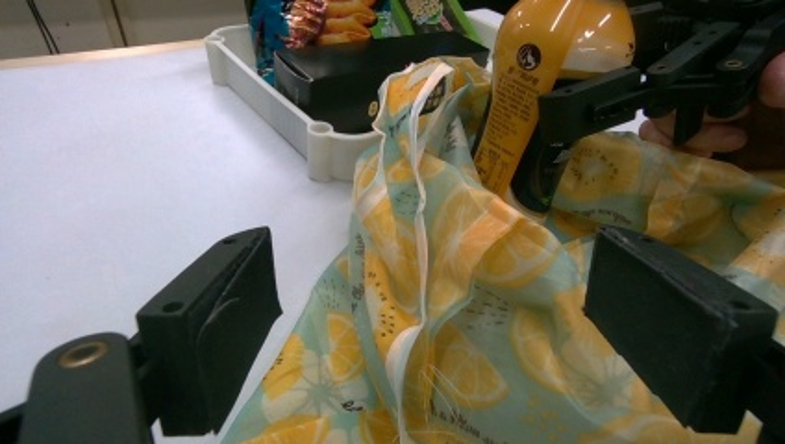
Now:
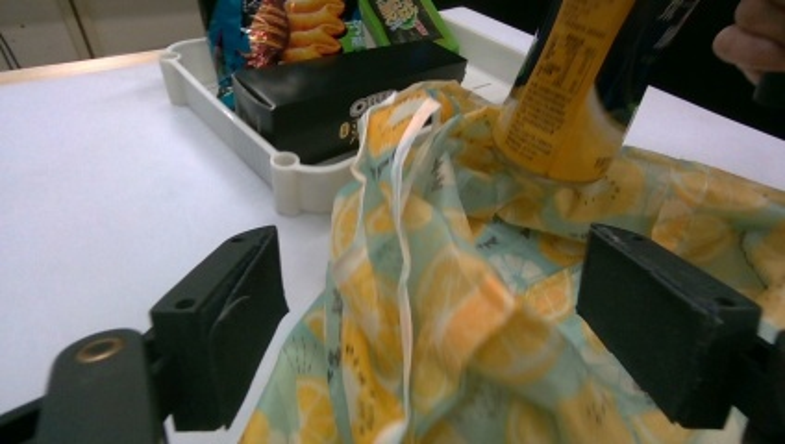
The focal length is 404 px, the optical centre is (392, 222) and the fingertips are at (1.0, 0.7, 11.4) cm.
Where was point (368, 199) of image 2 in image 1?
[387, 154]
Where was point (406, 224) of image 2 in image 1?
[422, 172]
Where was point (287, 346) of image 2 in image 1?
[318, 287]
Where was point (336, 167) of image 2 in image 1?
[365, 135]
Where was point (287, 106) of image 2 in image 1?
[324, 79]
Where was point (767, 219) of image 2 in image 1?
[754, 192]
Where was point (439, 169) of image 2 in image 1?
[452, 132]
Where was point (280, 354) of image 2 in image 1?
[311, 293]
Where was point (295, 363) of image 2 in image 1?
[325, 300]
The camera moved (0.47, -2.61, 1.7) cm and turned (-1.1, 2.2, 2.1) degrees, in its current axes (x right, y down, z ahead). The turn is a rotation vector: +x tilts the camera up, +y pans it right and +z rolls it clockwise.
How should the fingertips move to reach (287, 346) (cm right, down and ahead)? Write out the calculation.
Same point in image 1: (318, 287)
Lens distortion: small
With the camera's turn undone = (318, 287) rotated by (1.1, -2.2, -2.1) degrees = (304, 282)
Shift in y = 282 - 346 = -64 px
Pixels from centre = 282 - 222 = 60 px
Depth = (focal length · move down - pixels from centre · move ahead) / shift = (404 · (-2.61) - 60 · 1.7) / (-64) = (-1054.44 - 102) / (-64) = -1156.44 / (-64) = 18.1 cm
Right of the camera = (x - centre x) · depth / focal length = (287 - 392) · 18.1 / 404 = -4.7 cm
Down from the camera = (y - centre y) · depth / focal length = (346 - 222) · 18.1 / 404 = 5.6 cm
From the fingertips = (right, down, depth) - fingertips = (-4.7, 5.6, 18.1) - (1.0, 0.7, 11.4) = (-5.7, 4.9, 6.7) cm
Between the fingers? no
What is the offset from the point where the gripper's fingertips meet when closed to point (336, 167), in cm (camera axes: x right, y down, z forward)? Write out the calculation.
Same point in image 1: (365, 135)
Lens distortion: small
With the camera's turn undone = (365, 135) rotated by (1.1, -2.2, -2.1) degrees = (346, 128)
Shift in y = 128 - 167 = -39 px
Pixels from centre = 128 - 222 = -94 px
Depth = (focal length · move down - pixels from centre · move ahead) / shift = (404 · (-2.61) - (-94) · 1.7) / (-39) = (-1054.44 - (-159.8)) / (-39) = -894.64 / (-39) = 22.9 cm
Right of the camera = (x - centre x) · depth / focal length = (336 - 392) · 22.9 / 404 = -3.2 cm
Down from the camera = (y - centre y) · depth / focal length = (167 - 222) · 22.9 / 404 = -3.1 cm
From the fingertips = (right, down, depth) - fingertips = (-3.2, -3.1, 22.9) - (1.0, 0.7, 11.4) = (-4.2, -3.8, 11.5) cm
Between the fingers? no
